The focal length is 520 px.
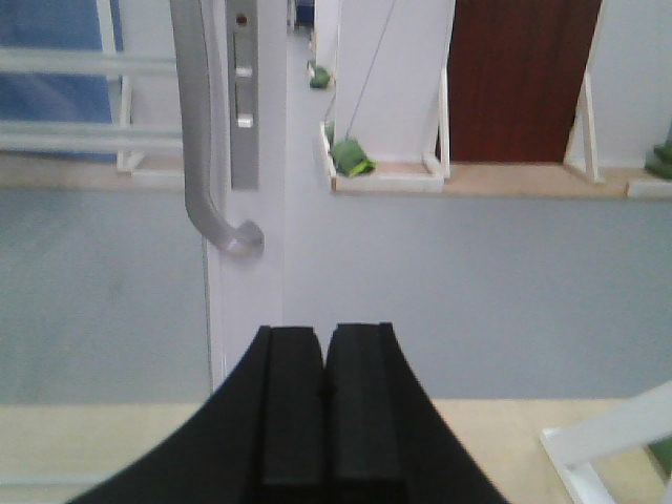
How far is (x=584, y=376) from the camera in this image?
1553mm

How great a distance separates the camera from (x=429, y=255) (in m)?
2.18

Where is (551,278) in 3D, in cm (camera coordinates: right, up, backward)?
(89.3, -18.6, -207.0)

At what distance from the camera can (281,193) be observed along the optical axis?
50.4cm

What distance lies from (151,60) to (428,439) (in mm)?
450

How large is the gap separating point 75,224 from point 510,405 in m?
1.23

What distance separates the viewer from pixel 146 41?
47.0 cm

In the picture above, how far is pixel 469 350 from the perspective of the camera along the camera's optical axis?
1.63m

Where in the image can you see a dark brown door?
(520, 79)

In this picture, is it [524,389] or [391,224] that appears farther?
[391,224]

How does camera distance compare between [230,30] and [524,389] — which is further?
[524,389]

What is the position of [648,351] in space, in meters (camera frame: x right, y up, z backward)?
(1.034, -0.383, -1.686)

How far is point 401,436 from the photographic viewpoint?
0.259 ft

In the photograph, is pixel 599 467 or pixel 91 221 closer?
pixel 91 221

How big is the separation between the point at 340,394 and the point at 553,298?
204.3 centimetres

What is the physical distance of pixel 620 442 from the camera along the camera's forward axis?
1.00m

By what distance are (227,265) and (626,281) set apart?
6.636ft

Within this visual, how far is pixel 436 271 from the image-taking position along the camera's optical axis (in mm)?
2058
